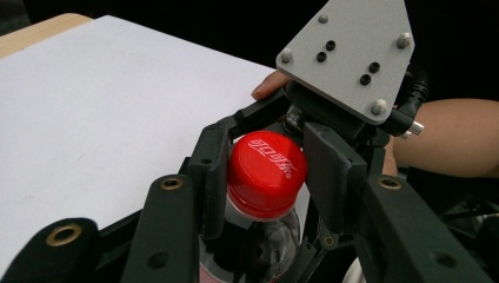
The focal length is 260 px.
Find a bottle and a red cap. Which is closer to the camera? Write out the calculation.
Bottle: at (250, 256), depth ≈ 12.3 cm
Red cap: at (267, 162), depth ≈ 10.0 cm
Compare the depths: 10.0 < 12.3
Closer: red cap
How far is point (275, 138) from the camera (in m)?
0.107
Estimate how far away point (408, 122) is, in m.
0.114
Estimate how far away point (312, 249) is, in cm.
14.4
